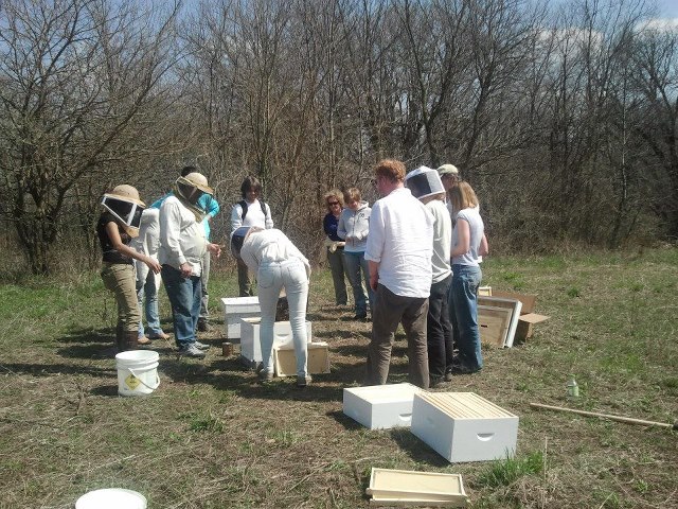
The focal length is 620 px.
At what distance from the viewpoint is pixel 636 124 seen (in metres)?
23.6

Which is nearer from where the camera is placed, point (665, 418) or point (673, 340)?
point (665, 418)

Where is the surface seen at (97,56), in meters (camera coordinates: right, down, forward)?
(-4.57, -3.75, 11.80)

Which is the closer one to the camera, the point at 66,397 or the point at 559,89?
the point at 66,397

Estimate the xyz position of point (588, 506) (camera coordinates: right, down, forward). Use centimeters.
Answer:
(137, 138, 340)

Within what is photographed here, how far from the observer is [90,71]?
38.2 ft

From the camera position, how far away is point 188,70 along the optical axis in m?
16.2

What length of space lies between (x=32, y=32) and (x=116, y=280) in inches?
296

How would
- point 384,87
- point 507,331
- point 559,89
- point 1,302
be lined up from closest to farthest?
point 507,331, point 1,302, point 384,87, point 559,89

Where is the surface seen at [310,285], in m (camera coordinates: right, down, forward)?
(-0.50, 0.55, 11.04)

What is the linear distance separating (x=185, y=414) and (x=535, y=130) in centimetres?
1750

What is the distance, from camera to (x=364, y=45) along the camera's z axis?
658 inches

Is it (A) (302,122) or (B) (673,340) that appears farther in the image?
(A) (302,122)

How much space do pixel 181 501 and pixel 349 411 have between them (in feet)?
5.29

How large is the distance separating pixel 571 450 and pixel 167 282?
12.7ft

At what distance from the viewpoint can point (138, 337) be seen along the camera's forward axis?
20.9ft

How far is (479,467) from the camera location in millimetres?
3869

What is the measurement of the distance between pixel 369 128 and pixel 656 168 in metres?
14.1

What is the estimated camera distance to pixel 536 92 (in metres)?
21.5

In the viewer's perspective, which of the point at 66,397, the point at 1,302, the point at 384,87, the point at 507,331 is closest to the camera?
the point at 66,397

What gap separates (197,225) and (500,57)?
14039mm

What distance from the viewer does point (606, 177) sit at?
21.1 metres

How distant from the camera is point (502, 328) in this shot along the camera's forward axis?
7.07m
